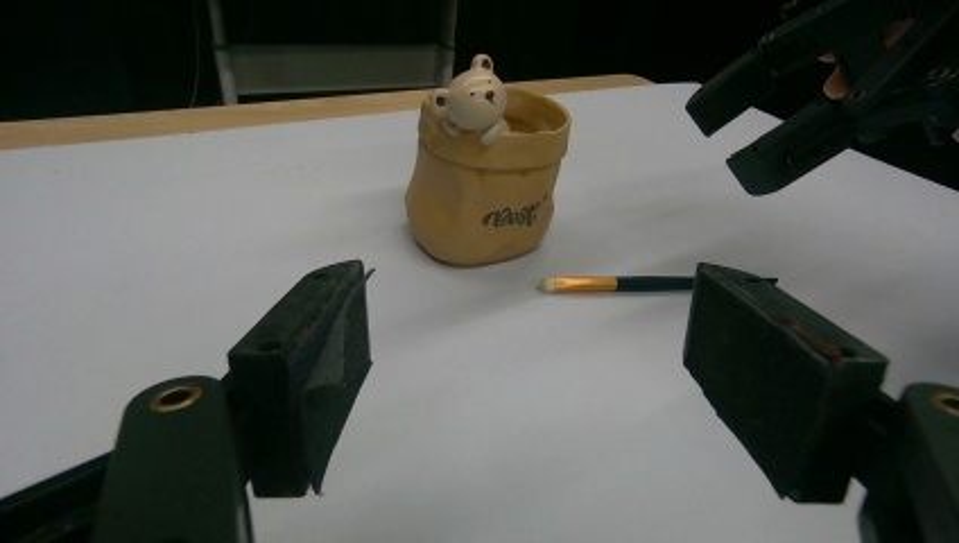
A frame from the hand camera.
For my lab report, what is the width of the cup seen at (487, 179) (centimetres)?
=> 7.3 centimetres
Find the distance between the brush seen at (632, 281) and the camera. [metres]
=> 0.270 metres
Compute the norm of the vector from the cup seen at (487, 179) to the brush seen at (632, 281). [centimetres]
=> 10.0 centimetres
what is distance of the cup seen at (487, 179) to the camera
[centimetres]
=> 23.8 centimetres
